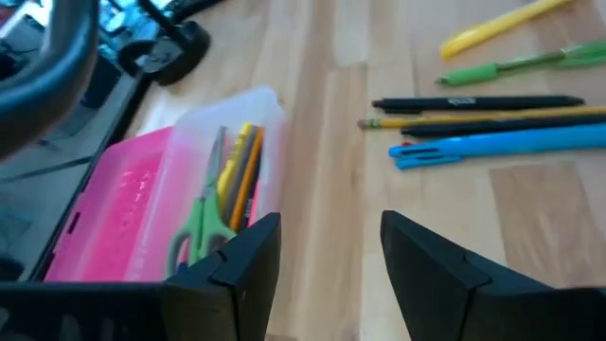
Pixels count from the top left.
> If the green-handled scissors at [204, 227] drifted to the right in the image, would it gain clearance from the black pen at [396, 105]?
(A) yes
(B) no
(B)
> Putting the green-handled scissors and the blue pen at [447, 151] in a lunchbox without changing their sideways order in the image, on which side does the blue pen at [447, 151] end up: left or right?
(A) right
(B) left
(A)
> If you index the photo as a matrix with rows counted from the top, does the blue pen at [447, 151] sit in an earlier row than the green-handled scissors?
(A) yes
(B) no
(A)
